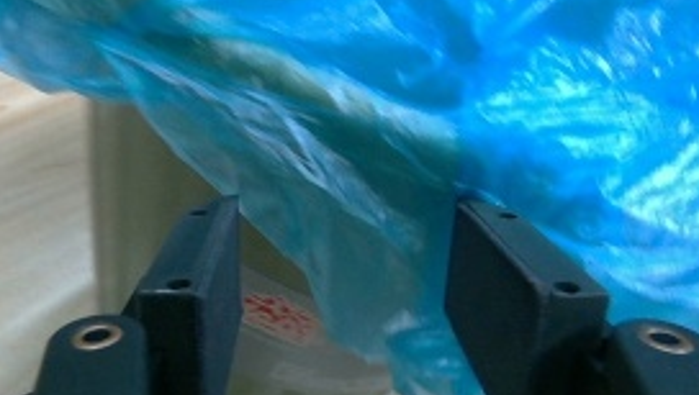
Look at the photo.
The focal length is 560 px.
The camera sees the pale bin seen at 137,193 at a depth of 16.9 cm.
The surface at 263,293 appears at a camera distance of 15.8 cm.
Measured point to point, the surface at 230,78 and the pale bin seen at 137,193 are 7.5 cm apart.
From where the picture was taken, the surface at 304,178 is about 10.0 cm away.
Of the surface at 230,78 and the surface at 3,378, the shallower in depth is the surface at 230,78.
